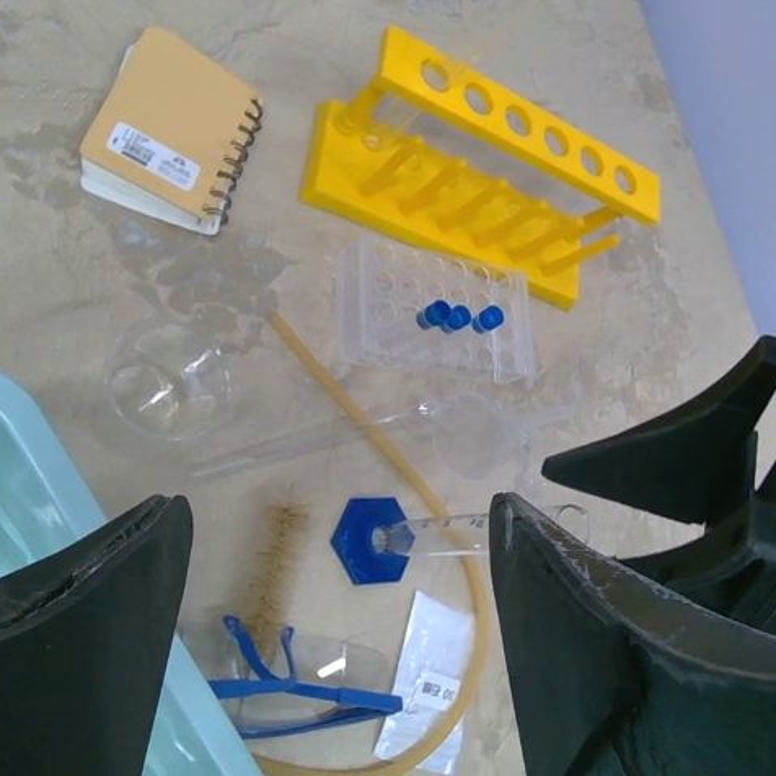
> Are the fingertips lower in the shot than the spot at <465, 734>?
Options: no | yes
no
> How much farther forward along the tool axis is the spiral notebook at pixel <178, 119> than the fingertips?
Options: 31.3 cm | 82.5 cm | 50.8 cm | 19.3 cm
31.3 cm
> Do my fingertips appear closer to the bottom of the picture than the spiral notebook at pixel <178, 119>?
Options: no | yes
yes
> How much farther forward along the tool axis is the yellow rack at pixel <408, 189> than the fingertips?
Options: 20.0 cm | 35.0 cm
35.0 cm
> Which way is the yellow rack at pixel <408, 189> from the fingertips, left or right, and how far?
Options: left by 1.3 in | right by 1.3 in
right by 1.3 in
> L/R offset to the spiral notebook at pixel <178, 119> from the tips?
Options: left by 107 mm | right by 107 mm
left by 107 mm
